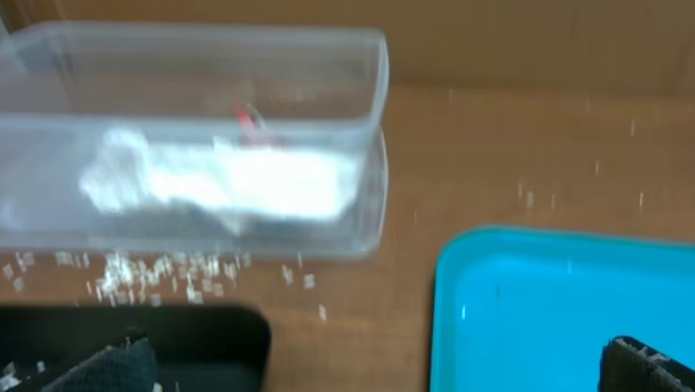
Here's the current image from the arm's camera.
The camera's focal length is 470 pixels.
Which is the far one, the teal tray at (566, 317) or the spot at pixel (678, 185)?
The spot at pixel (678, 185).

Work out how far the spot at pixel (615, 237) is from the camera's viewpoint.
About 349 millimetres.

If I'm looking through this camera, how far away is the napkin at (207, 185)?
About 314 millimetres.

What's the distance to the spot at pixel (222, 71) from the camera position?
About 457 millimetres.

